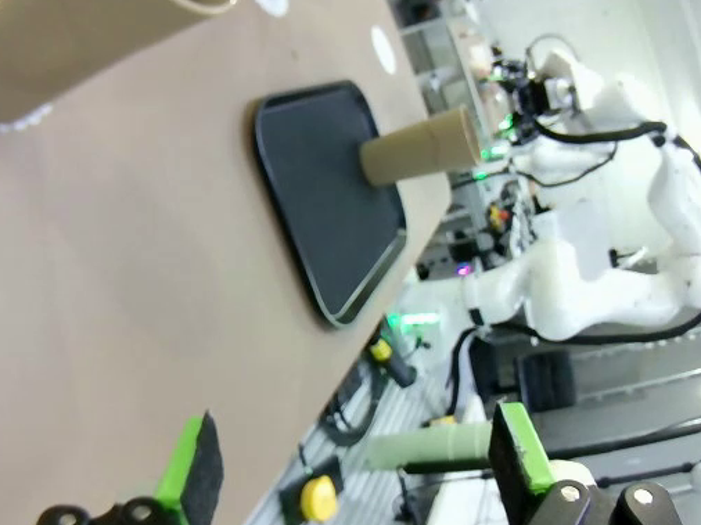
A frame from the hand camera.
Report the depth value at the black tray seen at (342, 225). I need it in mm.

around 614 mm

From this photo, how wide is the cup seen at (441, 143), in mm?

around 66 mm

